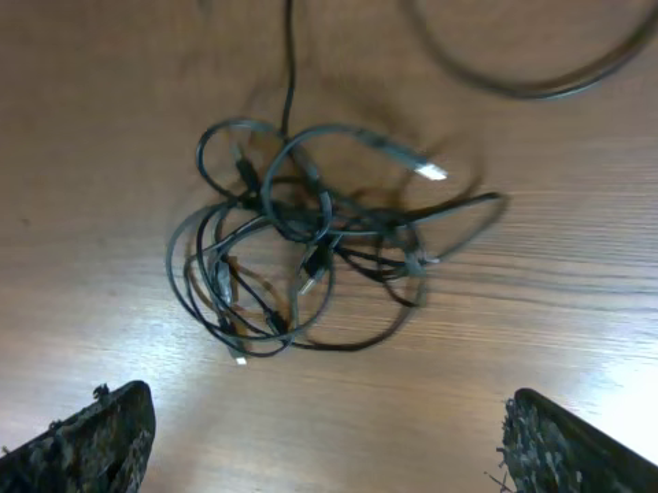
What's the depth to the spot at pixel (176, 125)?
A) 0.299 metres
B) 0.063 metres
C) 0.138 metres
A)
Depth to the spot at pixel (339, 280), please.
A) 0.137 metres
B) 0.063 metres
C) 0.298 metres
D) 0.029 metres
C)
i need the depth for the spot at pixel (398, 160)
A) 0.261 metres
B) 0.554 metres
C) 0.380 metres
A)
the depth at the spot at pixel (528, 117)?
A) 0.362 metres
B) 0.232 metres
B)
